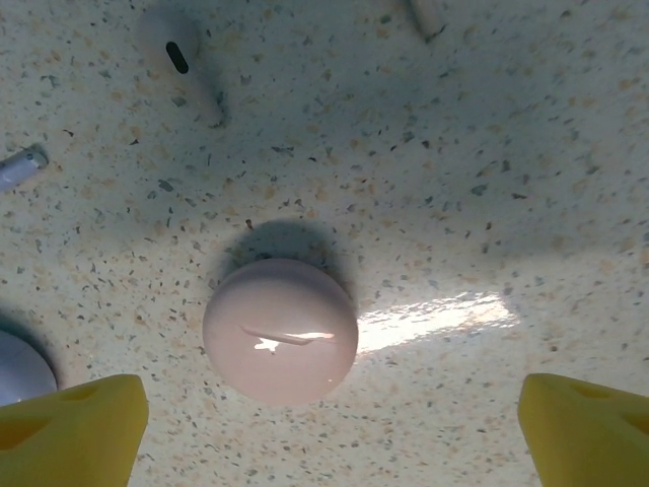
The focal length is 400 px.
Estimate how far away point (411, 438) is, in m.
0.148
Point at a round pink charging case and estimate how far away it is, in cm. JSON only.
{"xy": [281, 330], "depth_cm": 11.6}
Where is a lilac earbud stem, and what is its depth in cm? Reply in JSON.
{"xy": [20, 167], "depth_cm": 12.5}
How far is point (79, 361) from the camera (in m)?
0.152
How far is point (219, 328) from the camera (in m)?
0.118
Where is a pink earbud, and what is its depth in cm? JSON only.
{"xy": [181, 56], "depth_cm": 10.2}
